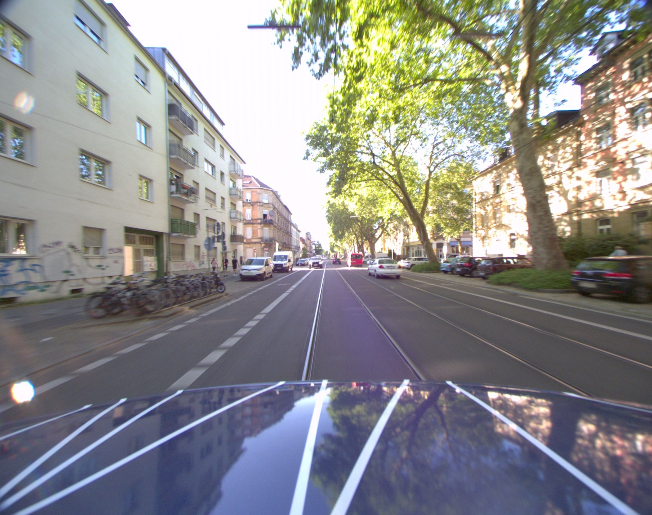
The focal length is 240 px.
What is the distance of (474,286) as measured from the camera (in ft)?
43.6

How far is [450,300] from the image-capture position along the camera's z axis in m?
8.87

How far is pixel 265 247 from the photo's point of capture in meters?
47.0

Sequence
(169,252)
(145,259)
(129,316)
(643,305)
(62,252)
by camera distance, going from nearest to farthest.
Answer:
1. (129,316)
2. (643,305)
3. (62,252)
4. (145,259)
5. (169,252)

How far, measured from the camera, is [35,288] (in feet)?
29.2

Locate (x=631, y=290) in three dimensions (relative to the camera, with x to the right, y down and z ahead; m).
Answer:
(9.31, 1.01, 7.36)

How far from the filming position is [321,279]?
17912mm

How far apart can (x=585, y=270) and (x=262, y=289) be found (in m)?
14.2

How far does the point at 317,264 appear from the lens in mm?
33598

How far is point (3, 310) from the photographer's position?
803 cm

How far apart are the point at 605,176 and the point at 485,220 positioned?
511 inches

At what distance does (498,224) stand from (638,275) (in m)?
25.5

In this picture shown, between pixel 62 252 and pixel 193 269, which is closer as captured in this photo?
pixel 62 252

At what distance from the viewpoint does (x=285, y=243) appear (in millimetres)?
60873

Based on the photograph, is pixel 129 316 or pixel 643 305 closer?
pixel 129 316

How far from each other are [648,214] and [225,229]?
3319cm

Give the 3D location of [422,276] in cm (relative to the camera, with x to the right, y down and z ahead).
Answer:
(811, 158, 2026)

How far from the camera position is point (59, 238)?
32.0ft

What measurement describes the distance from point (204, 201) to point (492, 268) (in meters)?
22.6

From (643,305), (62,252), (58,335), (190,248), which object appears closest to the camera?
(58,335)

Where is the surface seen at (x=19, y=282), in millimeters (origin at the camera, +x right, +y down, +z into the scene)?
(-10811, 894, 8447)

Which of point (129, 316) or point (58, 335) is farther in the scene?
point (129, 316)

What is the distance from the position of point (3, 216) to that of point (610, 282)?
786 inches
